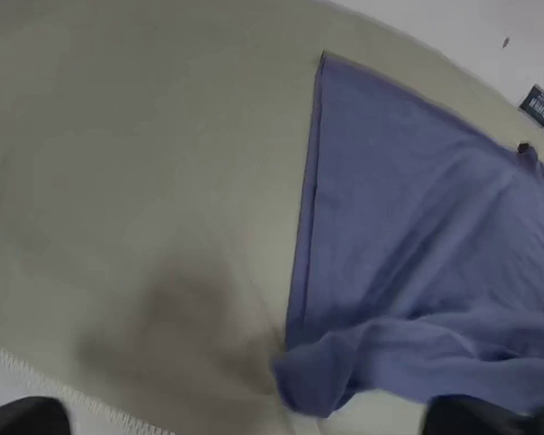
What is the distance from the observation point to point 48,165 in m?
0.221

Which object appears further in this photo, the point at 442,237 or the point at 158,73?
the point at 158,73

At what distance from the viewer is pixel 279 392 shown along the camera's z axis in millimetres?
177

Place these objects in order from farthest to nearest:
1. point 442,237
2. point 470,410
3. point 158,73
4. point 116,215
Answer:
point 158,73
point 442,237
point 116,215
point 470,410

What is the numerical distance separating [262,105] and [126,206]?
0.202 m

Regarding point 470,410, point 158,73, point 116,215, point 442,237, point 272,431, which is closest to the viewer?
point 470,410

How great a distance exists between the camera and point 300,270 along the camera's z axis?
0.747 feet

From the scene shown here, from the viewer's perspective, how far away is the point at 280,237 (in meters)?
0.238

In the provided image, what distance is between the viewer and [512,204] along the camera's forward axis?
0.395m

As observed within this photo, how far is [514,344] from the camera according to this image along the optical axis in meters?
0.241

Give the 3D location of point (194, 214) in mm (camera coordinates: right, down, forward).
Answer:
(-57, -2, 228)

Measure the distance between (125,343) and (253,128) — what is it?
23.3 cm

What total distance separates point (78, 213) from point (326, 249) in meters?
0.189

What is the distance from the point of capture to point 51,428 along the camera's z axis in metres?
0.057

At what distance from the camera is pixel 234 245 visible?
0.221 meters

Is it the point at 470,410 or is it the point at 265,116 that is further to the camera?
the point at 265,116

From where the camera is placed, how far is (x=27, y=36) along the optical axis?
37.1 centimetres

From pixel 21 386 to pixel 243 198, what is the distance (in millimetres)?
208

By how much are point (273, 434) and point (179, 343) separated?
81mm

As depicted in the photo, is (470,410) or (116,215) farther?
(116,215)

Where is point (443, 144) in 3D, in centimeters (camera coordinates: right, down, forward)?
(25.5, -11.1, 42.6)

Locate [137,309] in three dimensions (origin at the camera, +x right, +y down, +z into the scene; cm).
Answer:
(-8.1, 5.5, 17.5)

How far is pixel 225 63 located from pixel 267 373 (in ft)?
1.255
